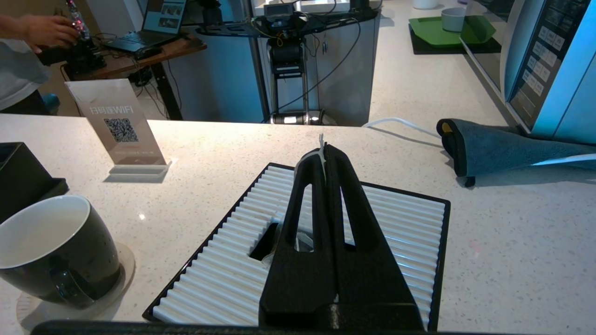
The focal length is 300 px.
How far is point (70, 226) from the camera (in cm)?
31.9
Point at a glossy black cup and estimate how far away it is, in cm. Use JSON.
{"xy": [58, 254], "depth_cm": 26.7}
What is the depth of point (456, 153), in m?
0.414
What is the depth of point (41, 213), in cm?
31.5
